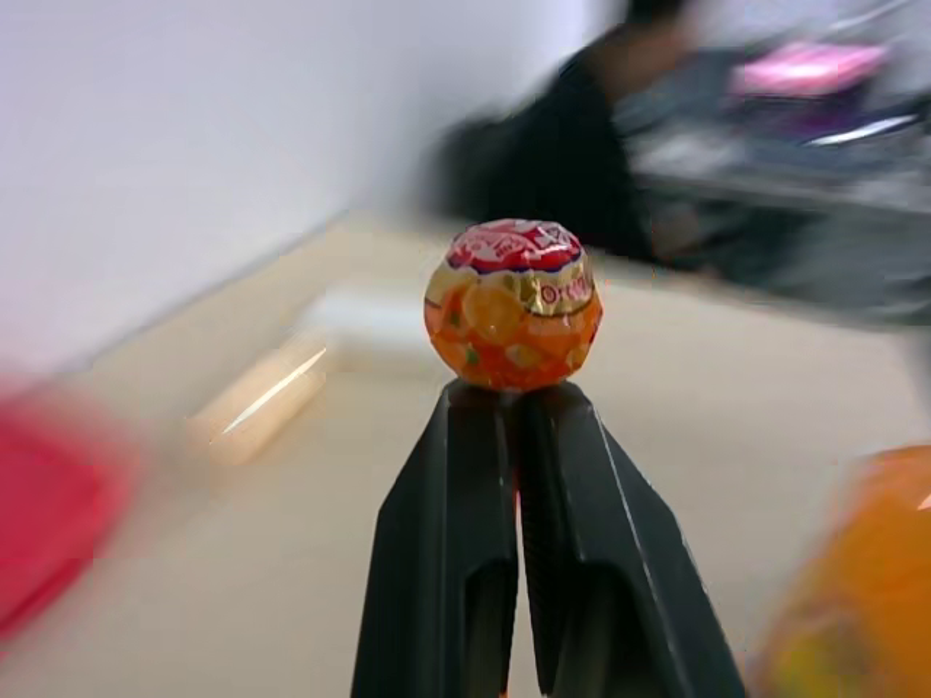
**Question:** I'm curious how wide the lollipop is.
**Answer:** The real width of the lollipop is roughly 0.026m.

